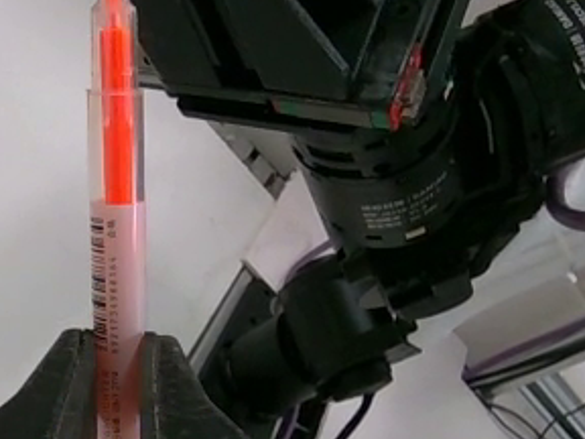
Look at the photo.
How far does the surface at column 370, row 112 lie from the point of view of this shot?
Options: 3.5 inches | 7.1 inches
7.1 inches

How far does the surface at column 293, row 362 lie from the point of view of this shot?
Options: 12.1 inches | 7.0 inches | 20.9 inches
20.9 inches

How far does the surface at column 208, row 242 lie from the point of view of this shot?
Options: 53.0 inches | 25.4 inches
25.4 inches

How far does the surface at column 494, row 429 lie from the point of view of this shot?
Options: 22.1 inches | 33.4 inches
33.4 inches

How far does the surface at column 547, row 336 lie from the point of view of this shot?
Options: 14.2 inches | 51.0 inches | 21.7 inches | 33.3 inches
33.3 inches

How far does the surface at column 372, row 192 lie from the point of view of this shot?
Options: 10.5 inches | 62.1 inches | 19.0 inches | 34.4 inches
10.5 inches

